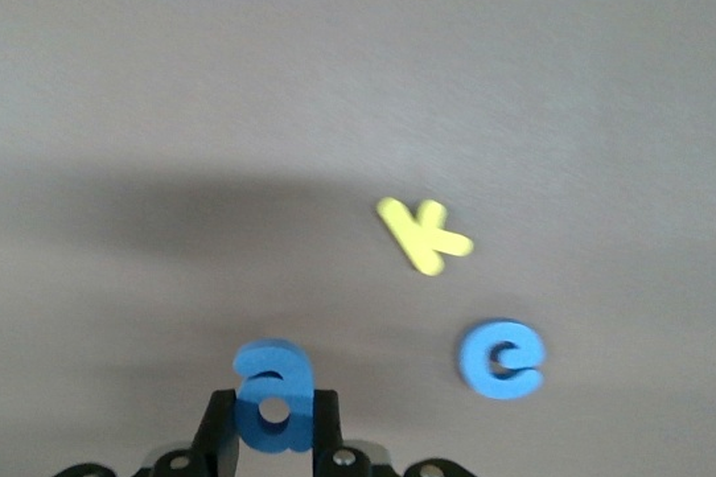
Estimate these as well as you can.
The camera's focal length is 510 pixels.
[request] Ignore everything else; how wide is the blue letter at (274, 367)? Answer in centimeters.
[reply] 2.1 cm
